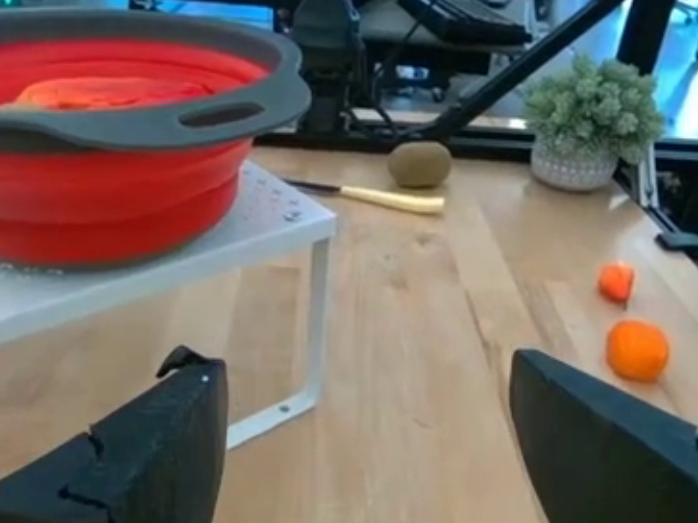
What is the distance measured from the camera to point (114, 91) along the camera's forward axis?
11.68 inches

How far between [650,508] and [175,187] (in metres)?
0.203

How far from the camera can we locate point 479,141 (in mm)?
796

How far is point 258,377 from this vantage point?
16.27 inches

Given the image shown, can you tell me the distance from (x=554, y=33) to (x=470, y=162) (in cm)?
17.3

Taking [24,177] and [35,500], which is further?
[24,177]

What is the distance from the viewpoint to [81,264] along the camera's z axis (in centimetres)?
24.8

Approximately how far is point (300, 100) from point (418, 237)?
1.261ft

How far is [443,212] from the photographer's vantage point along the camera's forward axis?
0.652m

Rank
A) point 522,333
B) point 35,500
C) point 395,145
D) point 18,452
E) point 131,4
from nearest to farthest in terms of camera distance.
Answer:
point 35,500 → point 18,452 → point 522,333 → point 395,145 → point 131,4

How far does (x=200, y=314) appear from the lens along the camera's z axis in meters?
0.468

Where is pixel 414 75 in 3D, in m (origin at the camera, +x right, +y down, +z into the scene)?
(0.119, -0.347, 1.172)

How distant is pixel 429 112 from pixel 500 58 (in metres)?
0.308

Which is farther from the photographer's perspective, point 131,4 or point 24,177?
point 131,4

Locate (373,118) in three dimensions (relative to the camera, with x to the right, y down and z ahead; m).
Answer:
(0.031, -0.191, 0.833)

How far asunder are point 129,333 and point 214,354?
6.6cm

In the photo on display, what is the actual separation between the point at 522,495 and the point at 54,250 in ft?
0.902

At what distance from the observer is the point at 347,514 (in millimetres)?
329

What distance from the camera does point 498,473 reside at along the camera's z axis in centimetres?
36.3

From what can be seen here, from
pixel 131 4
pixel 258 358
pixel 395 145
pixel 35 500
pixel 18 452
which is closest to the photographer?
pixel 35 500

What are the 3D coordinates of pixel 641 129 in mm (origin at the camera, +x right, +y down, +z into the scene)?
(297, -135, 653)

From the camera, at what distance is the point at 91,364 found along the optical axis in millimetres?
408

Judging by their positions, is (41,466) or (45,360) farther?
(45,360)
